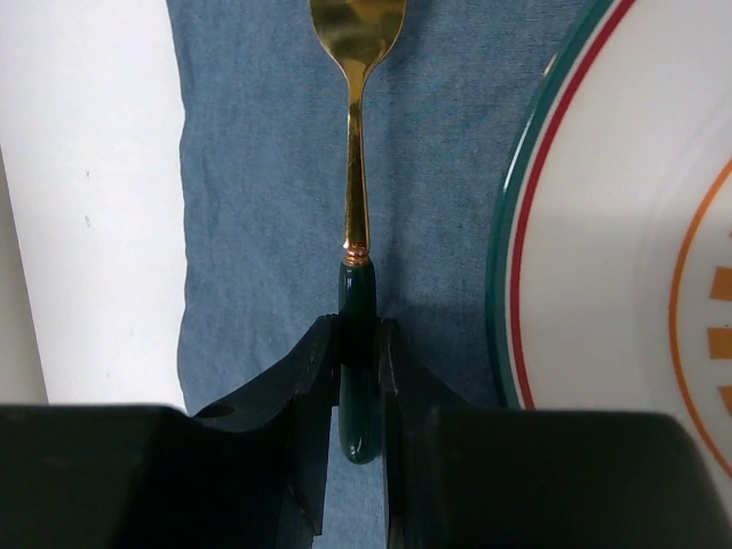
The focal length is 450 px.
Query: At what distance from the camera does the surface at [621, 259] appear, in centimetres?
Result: Around 10 cm
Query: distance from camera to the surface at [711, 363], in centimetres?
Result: Around 10 cm
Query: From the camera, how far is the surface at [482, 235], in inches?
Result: Around 5 in
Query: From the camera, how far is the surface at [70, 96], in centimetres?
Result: Around 28 cm
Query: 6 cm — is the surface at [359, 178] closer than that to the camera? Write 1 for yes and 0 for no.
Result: 0
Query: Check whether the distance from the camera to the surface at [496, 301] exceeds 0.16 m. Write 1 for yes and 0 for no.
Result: 0
